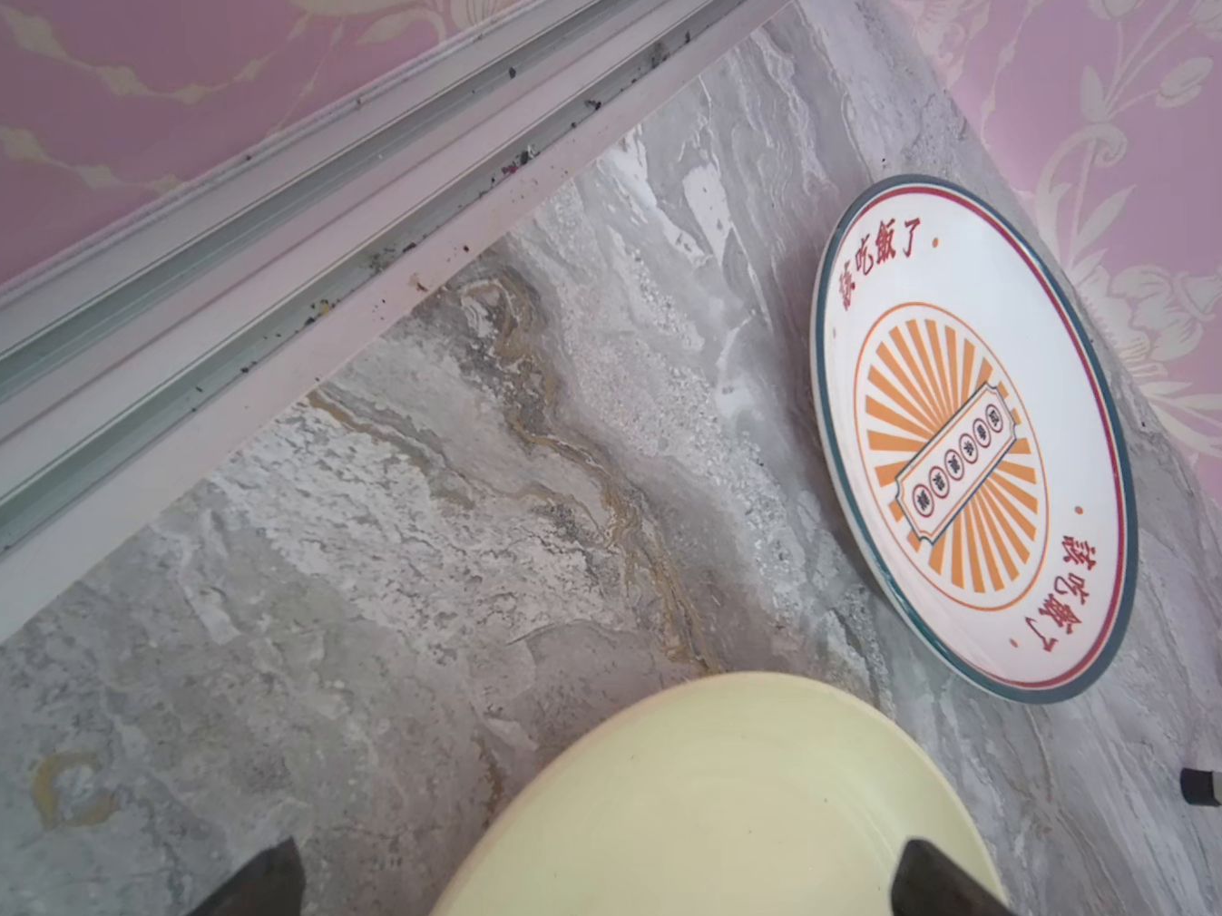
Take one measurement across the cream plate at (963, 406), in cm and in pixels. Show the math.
True size ~ 19.5 cm
Opposite edges: (884, 182), (1061, 697)
Apparent size = sqrt((1061 - 884)**2 + (697 - 182)**2) = 545 px
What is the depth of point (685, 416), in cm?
20.0
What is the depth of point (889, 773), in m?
0.183
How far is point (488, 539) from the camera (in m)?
0.162
